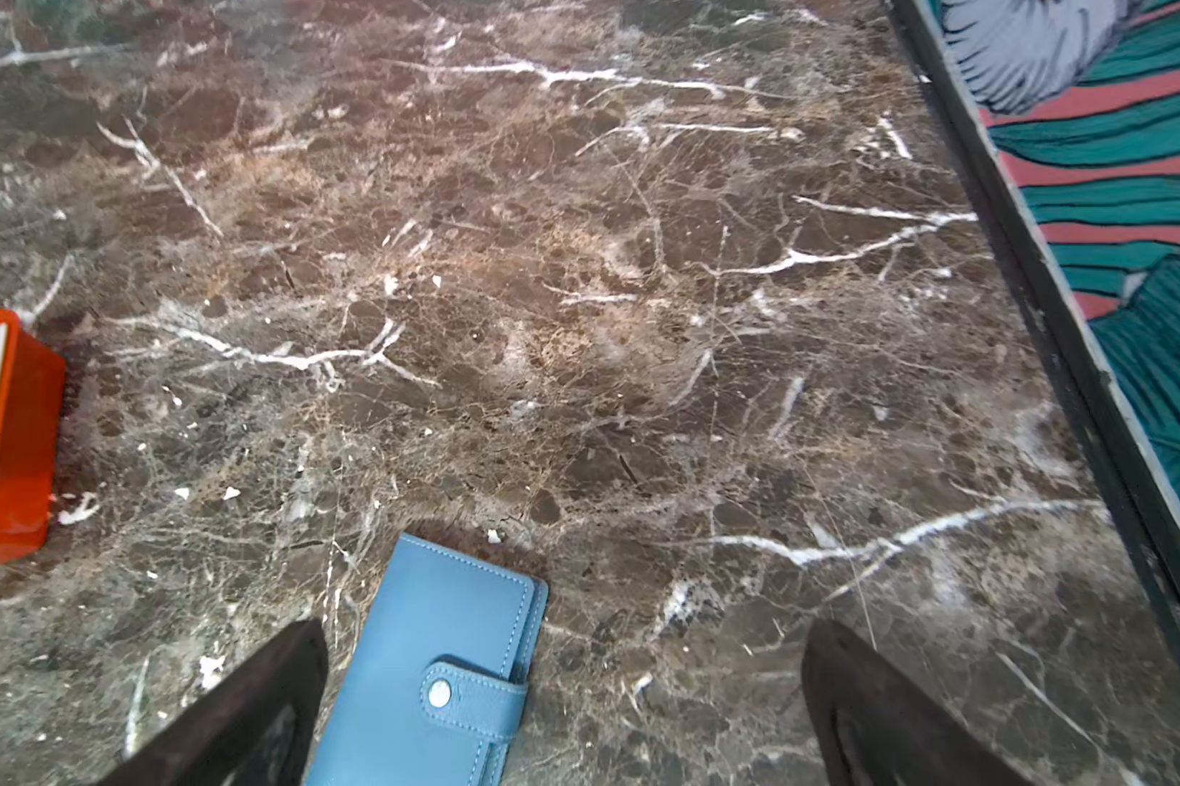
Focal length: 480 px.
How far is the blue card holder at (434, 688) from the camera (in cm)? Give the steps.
Physical size: about 8.1 cm
Edges: (352, 658), (520, 716)
Size in pixels = sqrt((520 - 352)^2 + (716 - 658)^2) = 178 px
Depth = focal length * physical size / size in pixels = 480 * 8.1 / 178 = 21.8 cm
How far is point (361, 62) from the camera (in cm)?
40.3
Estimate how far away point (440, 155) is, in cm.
36.0
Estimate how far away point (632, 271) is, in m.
0.315
